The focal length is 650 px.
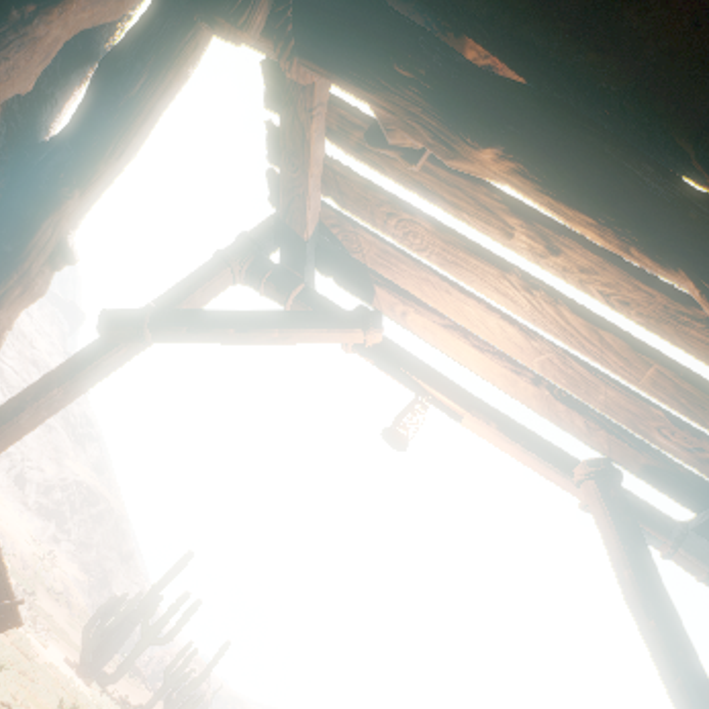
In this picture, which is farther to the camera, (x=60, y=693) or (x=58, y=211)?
(x=60, y=693)

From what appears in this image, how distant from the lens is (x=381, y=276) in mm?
5304

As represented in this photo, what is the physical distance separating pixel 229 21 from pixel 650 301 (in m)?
2.66

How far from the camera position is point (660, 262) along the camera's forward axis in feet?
9.87

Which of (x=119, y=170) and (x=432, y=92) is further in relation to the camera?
(x=119, y=170)

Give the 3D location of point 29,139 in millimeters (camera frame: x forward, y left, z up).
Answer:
(3636, 1766, 1129)

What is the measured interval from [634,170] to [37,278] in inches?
117

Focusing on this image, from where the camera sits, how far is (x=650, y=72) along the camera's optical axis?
2.88 metres

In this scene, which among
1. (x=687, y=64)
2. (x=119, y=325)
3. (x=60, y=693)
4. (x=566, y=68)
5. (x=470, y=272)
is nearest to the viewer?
(x=687, y=64)

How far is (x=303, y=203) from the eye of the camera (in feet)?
16.3

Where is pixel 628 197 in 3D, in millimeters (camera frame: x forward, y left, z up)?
(2952, -1149, 635)

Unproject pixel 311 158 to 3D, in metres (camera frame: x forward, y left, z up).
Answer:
(4.63, 0.31, 1.28)

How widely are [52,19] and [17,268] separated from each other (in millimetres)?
1204

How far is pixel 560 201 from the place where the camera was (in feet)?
10.2

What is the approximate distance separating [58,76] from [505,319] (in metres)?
3.10

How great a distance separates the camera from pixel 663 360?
4.11 meters

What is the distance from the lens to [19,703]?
32.4 ft

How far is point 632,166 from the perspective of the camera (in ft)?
9.65

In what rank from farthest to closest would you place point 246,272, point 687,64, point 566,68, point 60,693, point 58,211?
point 60,693 > point 246,272 > point 58,211 > point 566,68 > point 687,64

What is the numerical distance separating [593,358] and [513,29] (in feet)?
7.03

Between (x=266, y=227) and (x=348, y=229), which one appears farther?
(x=266, y=227)

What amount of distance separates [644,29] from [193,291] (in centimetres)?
367

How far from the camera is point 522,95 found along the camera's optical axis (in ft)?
10.3
